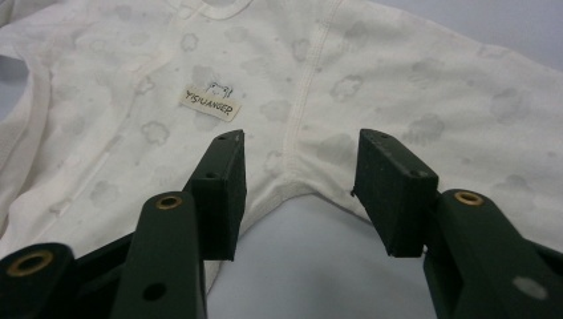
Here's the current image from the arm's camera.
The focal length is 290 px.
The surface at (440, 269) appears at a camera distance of 7 centimeters.
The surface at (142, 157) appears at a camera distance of 17 centimeters.
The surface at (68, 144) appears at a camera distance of 19 centimeters.
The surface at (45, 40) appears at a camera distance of 26 centimeters.
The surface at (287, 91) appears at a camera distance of 16 centimeters.
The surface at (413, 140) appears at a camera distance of 13 centimeters.
